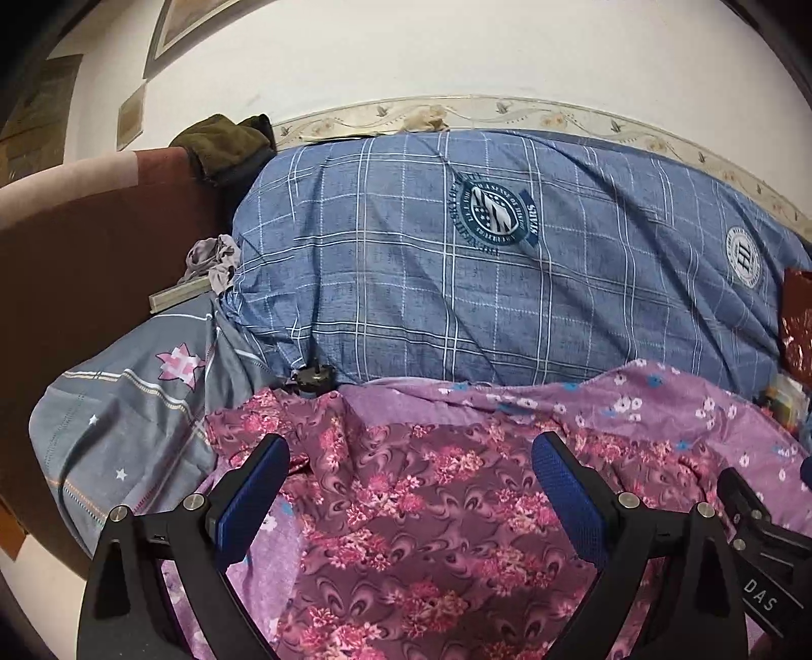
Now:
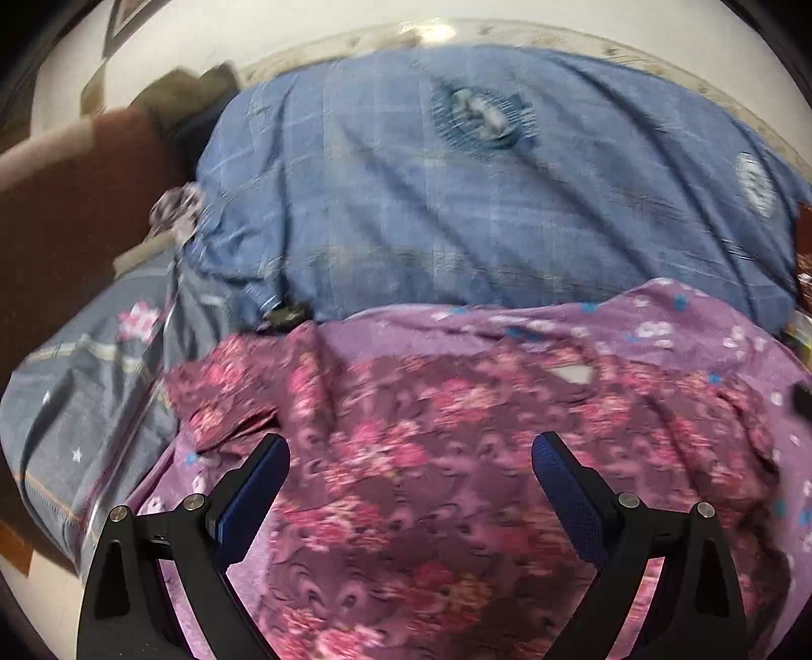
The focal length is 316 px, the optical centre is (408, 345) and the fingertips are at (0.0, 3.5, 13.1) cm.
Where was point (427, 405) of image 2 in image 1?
[429, 465]
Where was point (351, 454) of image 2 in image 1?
[368, 498]
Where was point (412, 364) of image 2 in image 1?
[420, 431]
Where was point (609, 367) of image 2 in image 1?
[584, 438]
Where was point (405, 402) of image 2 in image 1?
[412, 461]
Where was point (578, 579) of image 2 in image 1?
[535, 602]
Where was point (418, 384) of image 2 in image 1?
[423, 447]
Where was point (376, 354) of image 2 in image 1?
[391, 420]
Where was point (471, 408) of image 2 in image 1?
[464, 469]
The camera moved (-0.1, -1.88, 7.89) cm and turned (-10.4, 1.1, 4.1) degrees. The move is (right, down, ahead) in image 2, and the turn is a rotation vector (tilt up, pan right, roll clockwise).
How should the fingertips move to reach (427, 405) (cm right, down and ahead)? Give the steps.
Same point in image 1: (429, 465)
Lens distortion: too large to triangulate
Depth: about 28.9 cm
Right of the camera = (x - centre x) * depth / focal length = (427 - 408) * 28.9 / 316 = 1.7 cm
Down from the camera = (y - centre y) * depth / focal length = (405 - 345) * 28.9 / 316 = 5.5 cm
From the fingertips = (right, down, depth) - fingertips = (1.7, 5.5, 28.9) - (0.0, 3.5, 13.1) = (1.7, 2.0, 15.8) cm
Would the fingertips close on that exact spot? no
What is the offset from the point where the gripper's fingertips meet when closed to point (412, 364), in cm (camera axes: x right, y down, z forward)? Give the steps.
Same point in image 1: (420, 431)
Lens distortion: small
Without the rotation = (420, 431) rotated by (10.4, -1.1, -4.1) degrees = (418, 371)
Parallax in y = 371 - 364 = 7 px, too small to triangulate
Depth: about 32.9 cm
Right of the camera = (x - centre x) * depth / focal length = (412 - 408) * 32.9 / 316 = 0.4 cm
Down from the camera = (y - centre y) * depth / focal length = (364 - 345) * 32.9 / 316 = 2.0 cm
From the fingertips = (right, down, depth) - fingertips = (0.4, 2.0, 32.9) - (0.0, 3.5, 13.1) = (0.4, -1.5, 19.8) cm
Would the fingertips close on that exact spot? no
